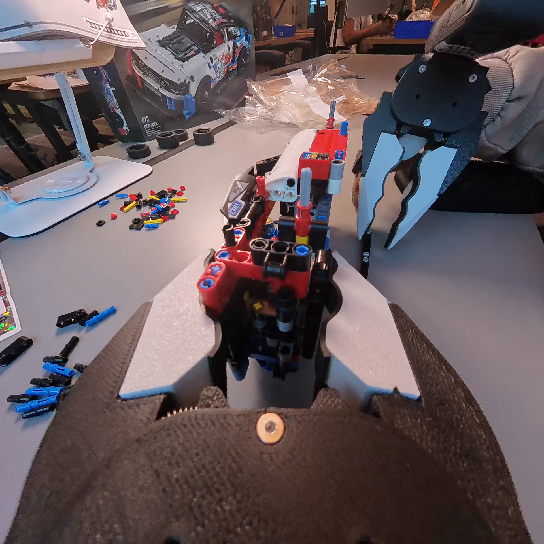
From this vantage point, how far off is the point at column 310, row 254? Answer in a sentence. In this image, the depth of the point at column 310, row 254 is roughly 3.3 inches.
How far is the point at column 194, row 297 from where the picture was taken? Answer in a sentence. Seen from the camera, the point at column 194, row 297 lies at a depth of 3.7 inches.
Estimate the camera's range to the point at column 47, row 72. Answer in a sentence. The distance from the camera to the point at column 47, row 72 is 11.3 inches.
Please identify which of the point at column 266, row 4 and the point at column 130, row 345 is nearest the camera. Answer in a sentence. Weighing the point at column 266, row 4 against the point at column 130, row 345 for camera distance, the nearer is the point at column 130, row 345.
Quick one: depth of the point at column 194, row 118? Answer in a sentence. The point at column 194, row 118 has a depth from the camera of 22.7 inches.
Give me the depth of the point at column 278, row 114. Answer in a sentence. Measured from the camera, the point at column 278, row 114 is 21.1 inches away.
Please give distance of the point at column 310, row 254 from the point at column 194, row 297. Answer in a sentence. A straight line from the point at column 310, row 254 to the point at column 194, row 297 would be 2.0 inches long.
